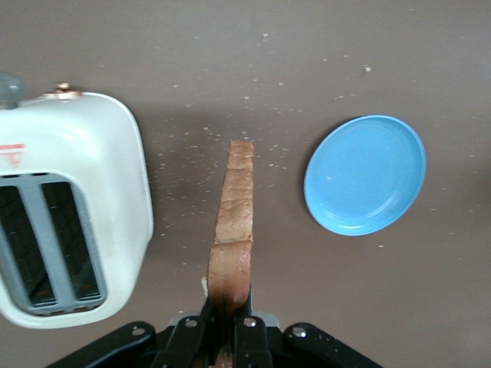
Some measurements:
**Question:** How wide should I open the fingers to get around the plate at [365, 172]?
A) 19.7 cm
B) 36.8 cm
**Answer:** A

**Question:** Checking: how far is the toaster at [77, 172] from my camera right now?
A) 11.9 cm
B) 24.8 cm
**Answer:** B

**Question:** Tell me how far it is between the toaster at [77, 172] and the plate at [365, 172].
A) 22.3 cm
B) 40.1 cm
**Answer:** B

